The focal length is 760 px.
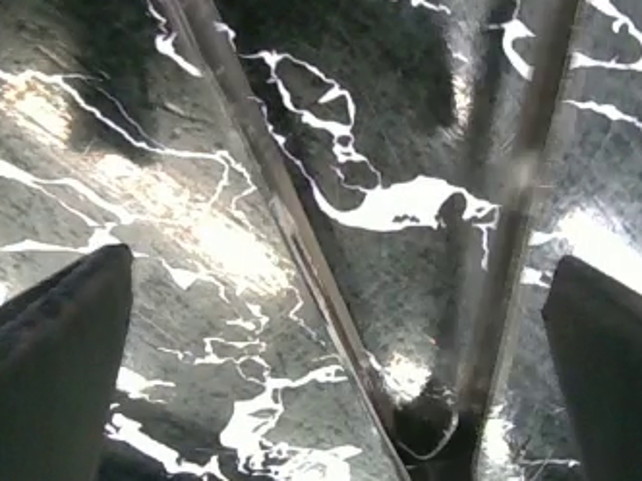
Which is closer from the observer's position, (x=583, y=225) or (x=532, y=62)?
(x=532, y=62)

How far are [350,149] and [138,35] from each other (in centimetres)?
5.3

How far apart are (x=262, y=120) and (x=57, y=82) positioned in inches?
1.69

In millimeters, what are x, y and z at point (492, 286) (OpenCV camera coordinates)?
(45, 12, 201)

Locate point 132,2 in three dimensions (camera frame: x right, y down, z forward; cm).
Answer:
(-3.7, -4.7, 14.7)

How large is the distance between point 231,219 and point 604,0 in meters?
0.097

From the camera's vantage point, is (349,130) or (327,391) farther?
(327,391)

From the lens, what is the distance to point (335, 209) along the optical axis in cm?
18.1

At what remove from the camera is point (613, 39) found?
163 millimetres

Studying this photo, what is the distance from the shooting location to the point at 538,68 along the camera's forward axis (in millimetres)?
165

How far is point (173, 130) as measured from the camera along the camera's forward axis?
164 mm

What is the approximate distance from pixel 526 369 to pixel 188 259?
0.339ft

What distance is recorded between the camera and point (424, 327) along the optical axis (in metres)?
0.206

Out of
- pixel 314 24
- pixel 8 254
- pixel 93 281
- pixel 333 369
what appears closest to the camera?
pixel 93 281

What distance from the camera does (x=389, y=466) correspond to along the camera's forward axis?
237 millimetres

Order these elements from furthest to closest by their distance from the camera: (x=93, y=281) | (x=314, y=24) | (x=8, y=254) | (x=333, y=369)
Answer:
(x=333, y=369) > (x=8, y=254) > (x=314, y=24) > (x=93, y=281)

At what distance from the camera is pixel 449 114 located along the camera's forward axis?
6.67 inches

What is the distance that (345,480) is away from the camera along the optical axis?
23.8cm

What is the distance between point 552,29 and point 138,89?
90 mm

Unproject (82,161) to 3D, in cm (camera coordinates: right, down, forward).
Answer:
(-5.2, -1.7, 16.5)

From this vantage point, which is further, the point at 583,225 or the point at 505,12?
the point at 583,225

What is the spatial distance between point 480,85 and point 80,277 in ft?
0.307

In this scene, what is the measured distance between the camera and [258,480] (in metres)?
0.232
